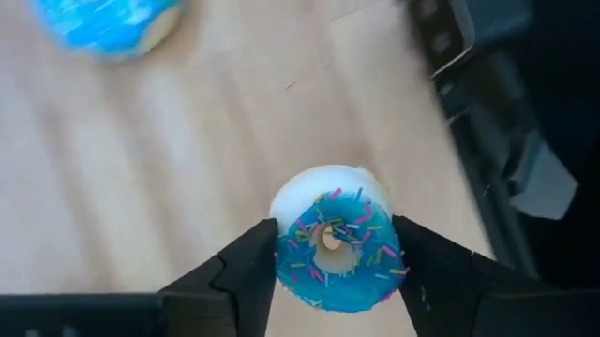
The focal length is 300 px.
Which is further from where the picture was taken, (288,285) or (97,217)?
(97,217)

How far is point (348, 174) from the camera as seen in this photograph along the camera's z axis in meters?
0.099

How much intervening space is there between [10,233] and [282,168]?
0.183 meters

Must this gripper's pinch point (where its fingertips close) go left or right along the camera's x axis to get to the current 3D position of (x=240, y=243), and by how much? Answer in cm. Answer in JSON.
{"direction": "left", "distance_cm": 2.7}

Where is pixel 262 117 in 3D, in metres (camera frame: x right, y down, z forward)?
(-0.024, -0.033, 0.188)

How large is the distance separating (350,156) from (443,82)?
0.217 feet

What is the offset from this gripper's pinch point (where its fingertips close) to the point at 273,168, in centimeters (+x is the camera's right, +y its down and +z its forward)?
(-2.8, -2.0, 7.9)

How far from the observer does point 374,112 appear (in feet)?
0.607

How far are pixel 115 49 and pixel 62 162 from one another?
8.6cm

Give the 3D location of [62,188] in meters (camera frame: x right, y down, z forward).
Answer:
(-0.155, 0.011, 0.194)

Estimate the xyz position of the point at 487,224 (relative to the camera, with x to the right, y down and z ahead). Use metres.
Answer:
(0.111, 0.032, 0.180)

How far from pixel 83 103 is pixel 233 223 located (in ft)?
0.407

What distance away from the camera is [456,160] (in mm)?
182

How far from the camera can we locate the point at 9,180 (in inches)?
7.71

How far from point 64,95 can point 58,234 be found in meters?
0.090

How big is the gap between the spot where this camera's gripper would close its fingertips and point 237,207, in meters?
0.094

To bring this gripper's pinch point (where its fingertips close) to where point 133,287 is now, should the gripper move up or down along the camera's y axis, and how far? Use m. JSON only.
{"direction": "down", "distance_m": 0.055}

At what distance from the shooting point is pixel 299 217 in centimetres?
9.2

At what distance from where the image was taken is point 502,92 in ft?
0.461

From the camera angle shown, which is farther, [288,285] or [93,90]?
[93,90]

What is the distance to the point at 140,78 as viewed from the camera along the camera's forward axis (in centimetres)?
19.1

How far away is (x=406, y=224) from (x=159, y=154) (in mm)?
157

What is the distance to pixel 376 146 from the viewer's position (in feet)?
0.607

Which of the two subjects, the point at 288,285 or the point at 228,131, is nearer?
the point at 288,285

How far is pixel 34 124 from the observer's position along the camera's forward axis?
0.195 meters
